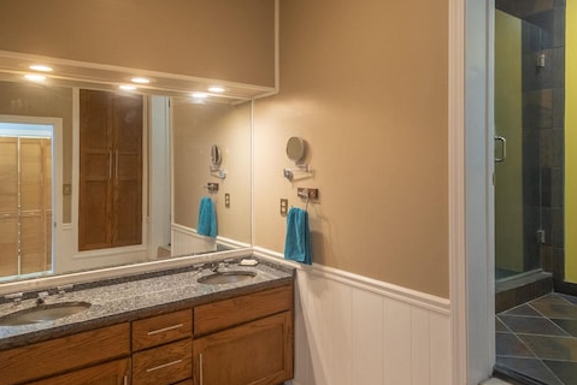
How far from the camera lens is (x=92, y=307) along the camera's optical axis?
1936mm

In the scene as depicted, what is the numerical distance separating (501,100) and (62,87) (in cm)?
327

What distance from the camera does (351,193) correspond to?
82.7 inches

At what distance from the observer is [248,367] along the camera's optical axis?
92.3 inches

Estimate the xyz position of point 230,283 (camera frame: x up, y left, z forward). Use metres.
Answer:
(-0.59, 0.37, 2.47)

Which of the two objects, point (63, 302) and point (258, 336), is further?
point (258, 336)

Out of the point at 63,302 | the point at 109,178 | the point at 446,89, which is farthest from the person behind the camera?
the point at 109,178

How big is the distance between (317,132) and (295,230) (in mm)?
623

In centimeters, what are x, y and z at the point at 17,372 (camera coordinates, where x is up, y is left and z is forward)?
(-75, 113, 162)

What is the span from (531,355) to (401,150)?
1366 millimetres

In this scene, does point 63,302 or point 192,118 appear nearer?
point 63,302

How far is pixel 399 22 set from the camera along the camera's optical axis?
1.79m

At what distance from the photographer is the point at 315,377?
94.0 inches

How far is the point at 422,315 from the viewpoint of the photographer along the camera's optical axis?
5.78 ft

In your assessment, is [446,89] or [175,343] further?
[175,343]

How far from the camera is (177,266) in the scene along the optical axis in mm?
2568

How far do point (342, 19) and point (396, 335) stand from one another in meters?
1.72

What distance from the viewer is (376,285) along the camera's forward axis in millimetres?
1977

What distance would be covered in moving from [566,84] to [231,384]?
132 inches

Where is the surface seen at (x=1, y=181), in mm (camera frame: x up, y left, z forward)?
(63, 1504, 1998)

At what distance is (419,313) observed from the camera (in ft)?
5.81

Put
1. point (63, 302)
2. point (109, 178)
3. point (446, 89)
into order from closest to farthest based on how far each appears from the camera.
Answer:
point (446, 89) < point (63, 302) < point (109, 178)

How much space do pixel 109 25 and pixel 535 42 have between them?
10.9 feet
